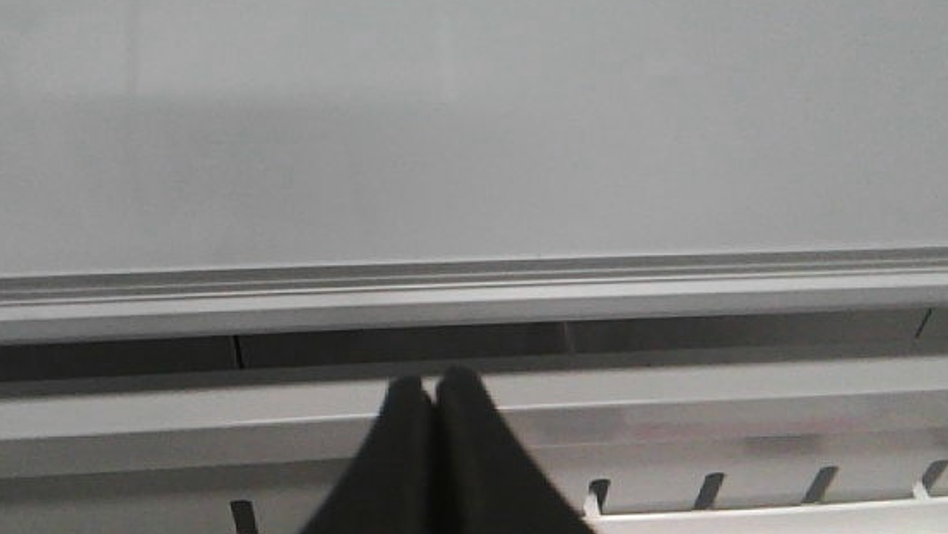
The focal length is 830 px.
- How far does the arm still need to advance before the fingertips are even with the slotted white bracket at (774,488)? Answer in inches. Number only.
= 6.1
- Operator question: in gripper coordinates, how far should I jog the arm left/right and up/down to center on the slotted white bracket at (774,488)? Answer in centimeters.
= right by 12.5 and down by 13.5
